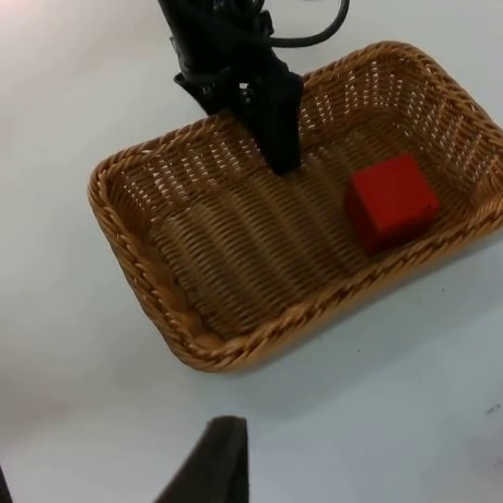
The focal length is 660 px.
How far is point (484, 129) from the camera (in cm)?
51.4
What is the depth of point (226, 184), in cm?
55.2
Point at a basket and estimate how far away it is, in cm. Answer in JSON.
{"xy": [200, 340], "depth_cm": 44.6}
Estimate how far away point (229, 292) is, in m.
0.503
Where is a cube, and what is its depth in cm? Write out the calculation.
Position in the image: (390, 202)
Edges: (350, 223), (428, 184)
Span in the image = √((428 − 350)² + (223 − 184)²) = 87 px
Actual span ≈ 6.7 cm
Distance = focal length × actual span ÷ span in the image = 660 × 6.7 ÷ 87 = 50.8 cm
